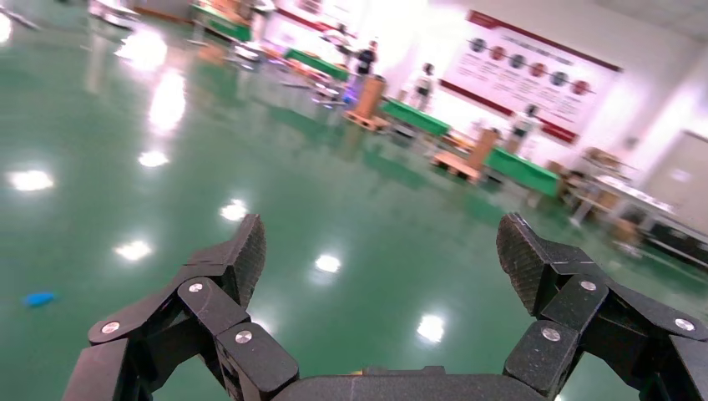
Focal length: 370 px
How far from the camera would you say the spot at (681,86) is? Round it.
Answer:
5.4 metres
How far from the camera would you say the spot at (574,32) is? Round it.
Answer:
5.7 metres
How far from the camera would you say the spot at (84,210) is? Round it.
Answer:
1.8 metres
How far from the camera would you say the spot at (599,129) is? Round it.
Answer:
5.8 metres
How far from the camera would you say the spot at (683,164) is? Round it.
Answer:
5.6 metres
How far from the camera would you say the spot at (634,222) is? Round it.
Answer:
5.6 metres
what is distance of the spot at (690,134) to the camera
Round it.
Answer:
5.5 metres
